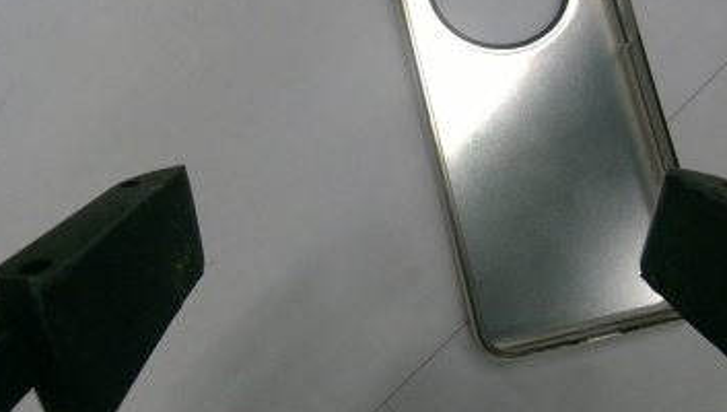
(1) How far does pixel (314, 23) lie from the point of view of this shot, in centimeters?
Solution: 16.8 cm
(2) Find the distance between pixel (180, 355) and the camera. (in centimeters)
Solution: 14.8 cm
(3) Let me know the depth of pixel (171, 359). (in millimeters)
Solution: 148 mm
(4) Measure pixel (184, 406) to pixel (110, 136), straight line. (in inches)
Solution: 3.8 in
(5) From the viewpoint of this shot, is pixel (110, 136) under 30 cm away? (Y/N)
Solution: Y
